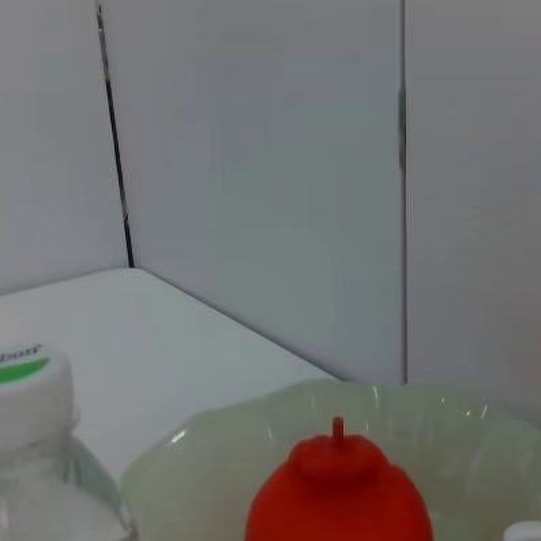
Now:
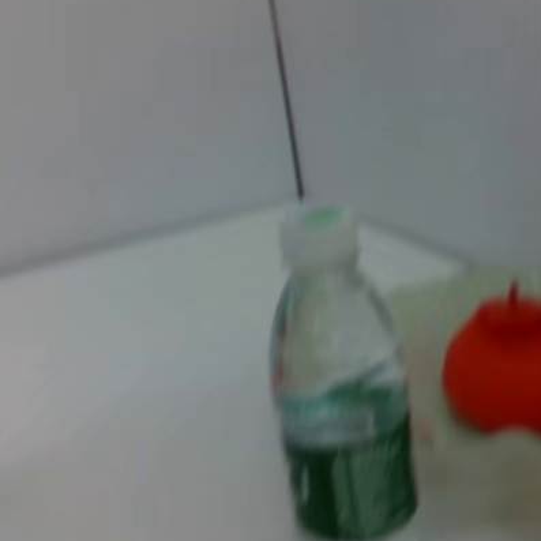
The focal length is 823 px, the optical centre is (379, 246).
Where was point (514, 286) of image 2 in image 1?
[339, 425]
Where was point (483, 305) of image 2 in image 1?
[299, 449]
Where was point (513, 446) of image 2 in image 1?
out of view
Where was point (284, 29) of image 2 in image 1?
[115, 75]
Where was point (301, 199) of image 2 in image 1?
[131, 269]
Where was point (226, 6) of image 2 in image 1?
[45, 44]
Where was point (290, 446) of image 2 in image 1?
out of view
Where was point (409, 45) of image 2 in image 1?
[250, 106]
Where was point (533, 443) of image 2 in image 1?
out of view
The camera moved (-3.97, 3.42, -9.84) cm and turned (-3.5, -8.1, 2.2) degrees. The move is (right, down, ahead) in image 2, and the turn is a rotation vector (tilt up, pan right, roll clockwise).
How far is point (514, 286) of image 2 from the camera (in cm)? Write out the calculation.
In image 1: (339, 425)
Lens distortion: small
Without the rotation = (339, 425) rotated by (3.5, 8.1, -2.2) degrees = (461, 373)
Disparity in y = 373 − 286 = 87 px
Pixels from centre = 373 − 246 = 127 px
Depth = (focal length × move down − pixels from centre × move ahead) ÷ disparity = (823 × 3.42 − 127 × (-9.84)) ÷ 87 = (2814.66 − (-1249.68)) ÷ 87 = 4064.34 ÷ 87 = 46.7 cm
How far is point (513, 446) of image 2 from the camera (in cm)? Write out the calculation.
In image 1: out of view, so can't triangulate
Depth ≈ 42.4 cm
